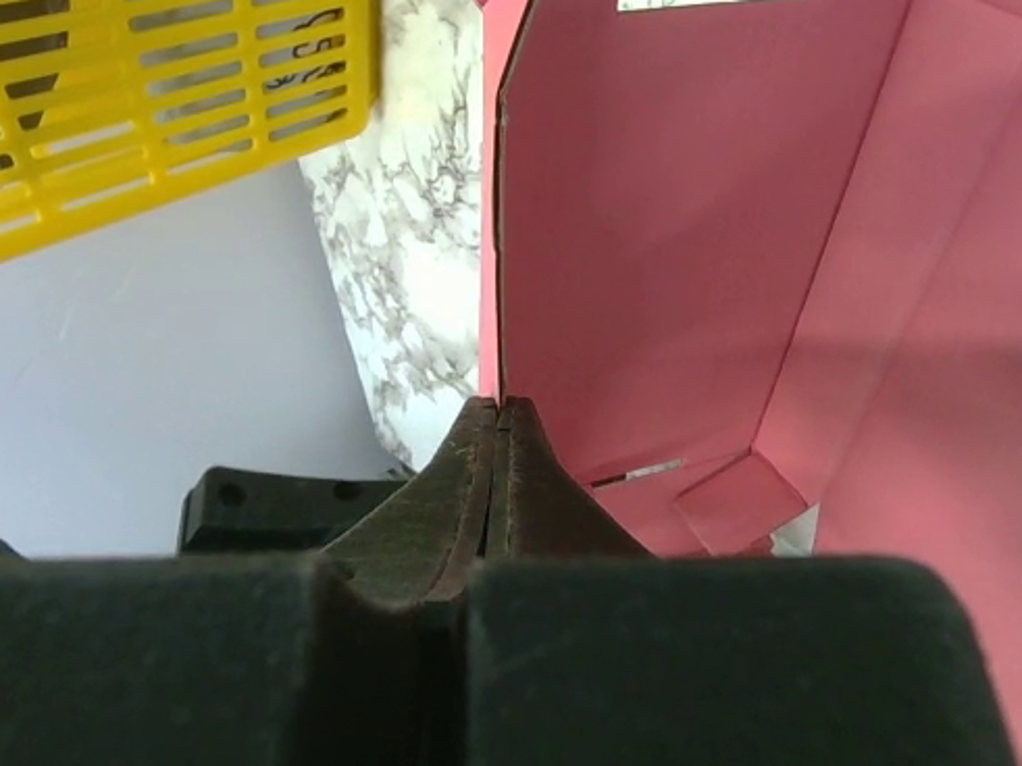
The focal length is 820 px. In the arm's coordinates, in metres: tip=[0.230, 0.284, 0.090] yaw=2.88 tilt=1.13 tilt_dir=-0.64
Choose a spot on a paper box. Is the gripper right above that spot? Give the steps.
Paper box: at (700, 242)
Where the gripper would land: (830, 313)
Gap right in the picture ≈ -0.004 m
Gap up in the picture ≈ 0.024 m
Picture right, in the arm's axes = (cos(yaw), sin(yaw)) = (cos(2.88), sin(2.88)) = (-0.966, 0.259)
Picture up, in the arm's axes = (-sin(yaw), cos(yaw)) = (-0.259, -0.966)
Move = gap right * picture right + gap up * picture up = -0.004 * (-0.966, 0.259) + 0.024 * (-0.259, -0.966) = (-0.002, -0.024) m
Target = tip + move = (0.230, 0.284) + (-0.002, -0.024) = (0.228, 0.260) m
Distance to move = sqrt((-0.002)^2 + (-0.024)^2) = 0.024 m
Lined up (within 0.02 m)? 0.024 >= 0.02, so no
